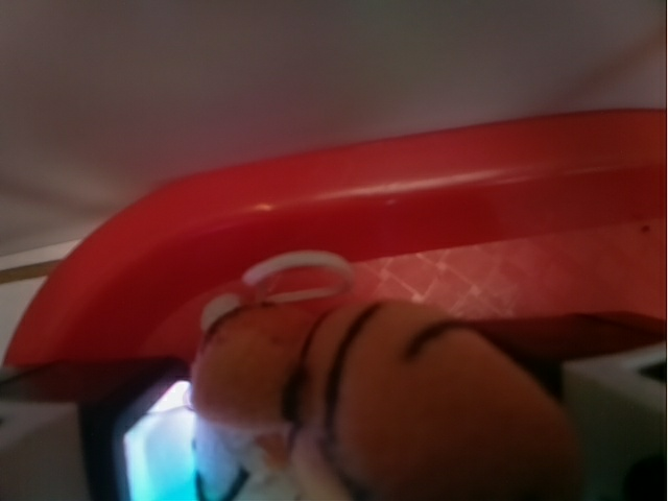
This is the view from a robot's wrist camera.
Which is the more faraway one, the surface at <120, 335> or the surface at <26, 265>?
The surface at <26, 265>.

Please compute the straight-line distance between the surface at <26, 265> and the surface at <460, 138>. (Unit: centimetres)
13.0 cm.

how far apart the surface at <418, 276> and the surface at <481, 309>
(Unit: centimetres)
1.6 cm.

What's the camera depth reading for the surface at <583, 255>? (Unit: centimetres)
7.5 cm.

